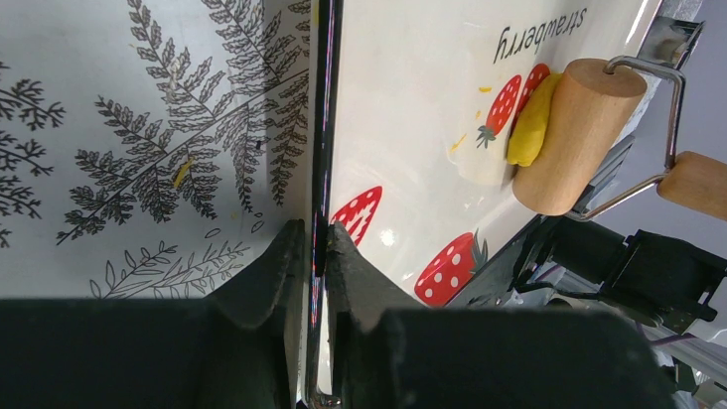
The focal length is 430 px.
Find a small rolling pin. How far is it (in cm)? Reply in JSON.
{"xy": [596, 100], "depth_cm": 22.2}
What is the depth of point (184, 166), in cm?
10.7
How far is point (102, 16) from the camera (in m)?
0.079
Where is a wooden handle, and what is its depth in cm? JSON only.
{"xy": [698, 186], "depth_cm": 23.1}
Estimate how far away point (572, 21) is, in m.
0.243
